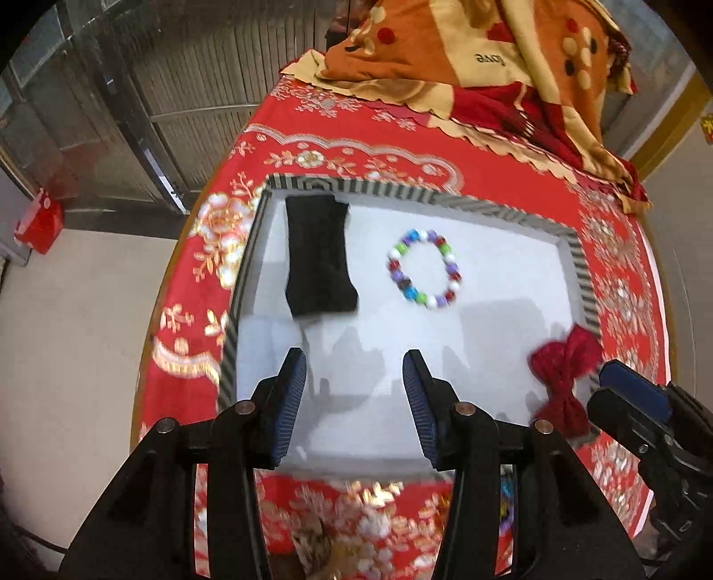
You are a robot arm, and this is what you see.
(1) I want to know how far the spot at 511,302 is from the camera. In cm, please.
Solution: 23.0 cm.
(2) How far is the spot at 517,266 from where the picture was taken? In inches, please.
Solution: 9.6 in.
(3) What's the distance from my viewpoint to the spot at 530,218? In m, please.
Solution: 0.232 m.
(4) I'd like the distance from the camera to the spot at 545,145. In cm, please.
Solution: 32.3 cm.
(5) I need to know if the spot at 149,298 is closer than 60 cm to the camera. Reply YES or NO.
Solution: NO.
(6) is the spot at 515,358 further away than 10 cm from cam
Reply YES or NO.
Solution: YES.
